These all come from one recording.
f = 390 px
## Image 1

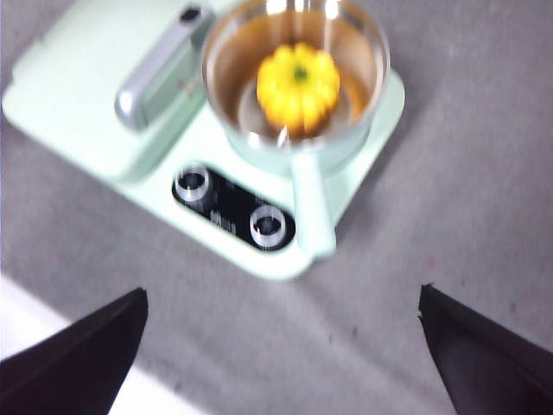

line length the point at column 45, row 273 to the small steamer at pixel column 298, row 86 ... 0.337 m
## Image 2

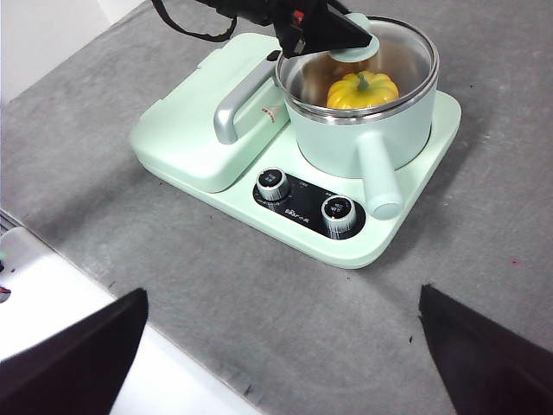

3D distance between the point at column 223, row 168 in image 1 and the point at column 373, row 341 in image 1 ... 0.231 m
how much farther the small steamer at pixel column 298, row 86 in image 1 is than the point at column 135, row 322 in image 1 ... 0.238 m
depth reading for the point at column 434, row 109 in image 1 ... 0.456 m
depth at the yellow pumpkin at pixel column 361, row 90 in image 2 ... 0.425 m
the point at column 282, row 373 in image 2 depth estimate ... 0.371 m
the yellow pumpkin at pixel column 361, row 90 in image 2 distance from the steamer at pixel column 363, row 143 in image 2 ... 0.089 m
